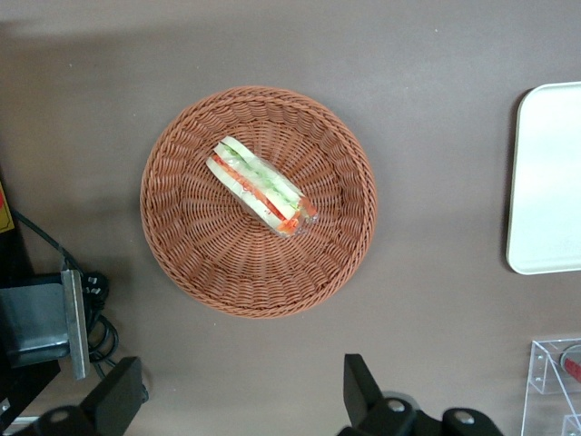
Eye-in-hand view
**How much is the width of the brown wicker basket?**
about 28.7 cm

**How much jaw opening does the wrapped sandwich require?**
about 5.3 cm

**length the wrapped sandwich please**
about 14.8 cm

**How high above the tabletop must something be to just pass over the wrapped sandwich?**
about 11.6 cm

